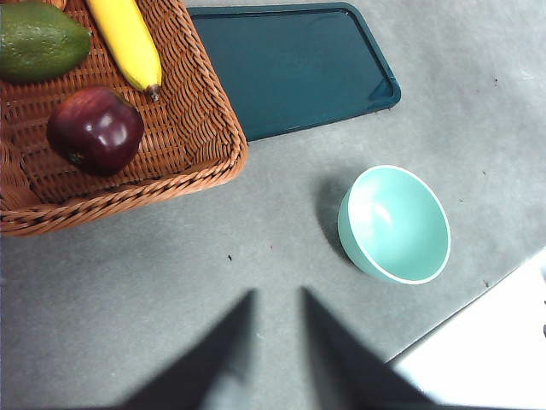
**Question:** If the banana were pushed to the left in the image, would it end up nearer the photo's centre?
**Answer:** no

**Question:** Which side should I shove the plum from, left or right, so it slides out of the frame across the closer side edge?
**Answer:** right

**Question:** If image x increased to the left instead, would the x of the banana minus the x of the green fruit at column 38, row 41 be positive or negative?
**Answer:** negative

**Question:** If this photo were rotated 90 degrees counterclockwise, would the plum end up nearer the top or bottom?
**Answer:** bottom

